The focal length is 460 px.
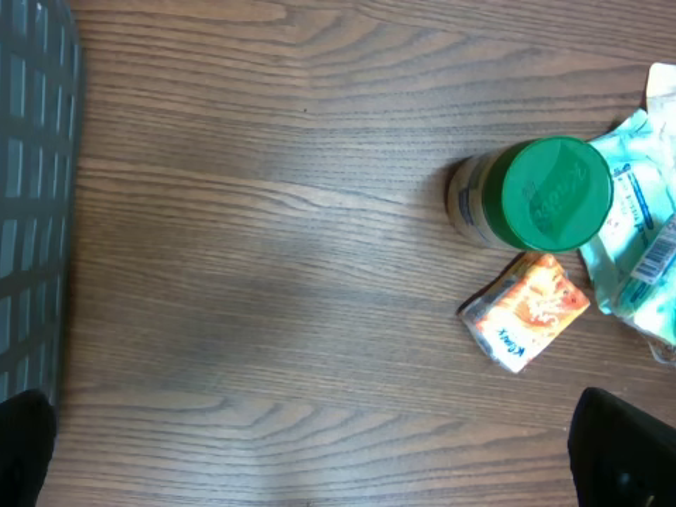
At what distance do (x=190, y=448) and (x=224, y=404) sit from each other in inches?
1.67

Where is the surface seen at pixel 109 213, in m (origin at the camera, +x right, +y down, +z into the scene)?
(-0.163, -0.029, 0.311)

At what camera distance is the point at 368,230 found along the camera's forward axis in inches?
13.33

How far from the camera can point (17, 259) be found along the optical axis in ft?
0.701

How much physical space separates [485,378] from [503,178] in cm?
17.6

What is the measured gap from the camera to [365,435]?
35.1 centimetres

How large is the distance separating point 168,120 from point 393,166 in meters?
0.164

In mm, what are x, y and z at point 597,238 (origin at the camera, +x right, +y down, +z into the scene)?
(183, -10, 340)

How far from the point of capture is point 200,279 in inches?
12.76

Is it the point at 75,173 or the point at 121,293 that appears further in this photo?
the point at 121,293

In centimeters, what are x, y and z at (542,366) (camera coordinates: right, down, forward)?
(15.7, 8.8, 36.7)

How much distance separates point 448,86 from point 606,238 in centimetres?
15.5

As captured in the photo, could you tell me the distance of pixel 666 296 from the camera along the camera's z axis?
306 mm

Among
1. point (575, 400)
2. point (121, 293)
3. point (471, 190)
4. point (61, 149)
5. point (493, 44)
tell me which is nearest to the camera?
point (61, 149)

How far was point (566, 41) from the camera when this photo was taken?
1.143ft

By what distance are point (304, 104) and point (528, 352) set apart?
23.6cm

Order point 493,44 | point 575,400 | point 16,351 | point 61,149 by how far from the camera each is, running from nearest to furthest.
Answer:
point 16,351
point 61,149
point 493,44
point 575,400

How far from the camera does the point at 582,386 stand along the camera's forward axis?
0.372 m

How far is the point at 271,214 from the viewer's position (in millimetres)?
328

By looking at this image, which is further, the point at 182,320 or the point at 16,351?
the point at 182,320

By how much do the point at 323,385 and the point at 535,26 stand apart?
1.004ft

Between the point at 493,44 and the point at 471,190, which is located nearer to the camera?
the point at 471,190

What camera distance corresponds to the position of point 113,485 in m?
0.327
